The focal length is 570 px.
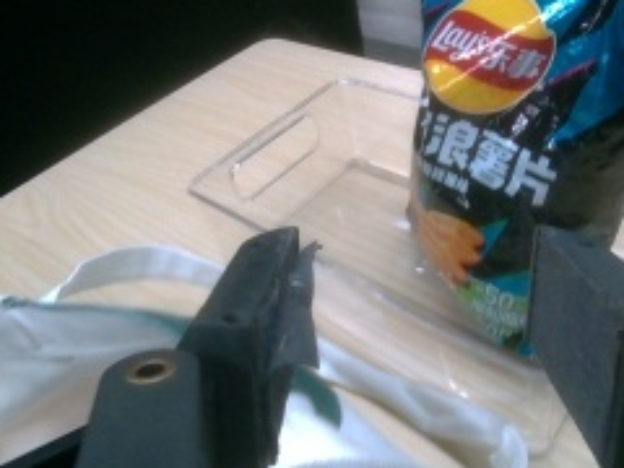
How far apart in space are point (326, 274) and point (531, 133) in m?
0.190

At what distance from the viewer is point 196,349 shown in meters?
0.073

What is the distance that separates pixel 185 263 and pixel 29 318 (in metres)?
0.113

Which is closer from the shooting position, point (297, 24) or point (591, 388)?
point (591, 388)

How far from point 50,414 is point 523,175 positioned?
0.887 ft

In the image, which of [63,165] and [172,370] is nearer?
[172,370]

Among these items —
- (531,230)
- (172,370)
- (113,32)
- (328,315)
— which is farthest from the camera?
(113,32)

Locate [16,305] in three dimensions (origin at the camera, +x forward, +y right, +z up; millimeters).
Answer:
(250, -123, -30)

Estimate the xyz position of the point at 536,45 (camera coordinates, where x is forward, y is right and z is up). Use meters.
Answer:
(0.230, 0.095, 0.080)

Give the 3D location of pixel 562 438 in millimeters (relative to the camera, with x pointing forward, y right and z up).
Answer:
(273, 126, -103)

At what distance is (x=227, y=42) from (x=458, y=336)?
135.4 centimetres

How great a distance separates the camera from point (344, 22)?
1.475 metres

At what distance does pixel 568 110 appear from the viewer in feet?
0.731

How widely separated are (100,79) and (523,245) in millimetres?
1271

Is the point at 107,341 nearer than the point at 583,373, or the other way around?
the point at 583,373

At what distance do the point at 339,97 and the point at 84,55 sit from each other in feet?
3.404

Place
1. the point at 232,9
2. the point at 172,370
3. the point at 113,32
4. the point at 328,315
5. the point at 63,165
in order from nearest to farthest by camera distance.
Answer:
the point at 172,370 < the point at 328,315 < the point at 63,165 < the point at 113,32 < the point at 232,9

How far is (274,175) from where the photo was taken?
1.615 ft

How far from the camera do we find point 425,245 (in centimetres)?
32.6

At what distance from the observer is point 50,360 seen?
10.93 inches

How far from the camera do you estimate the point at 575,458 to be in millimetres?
264

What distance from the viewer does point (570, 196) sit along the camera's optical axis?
0.234 m

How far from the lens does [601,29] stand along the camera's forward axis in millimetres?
210
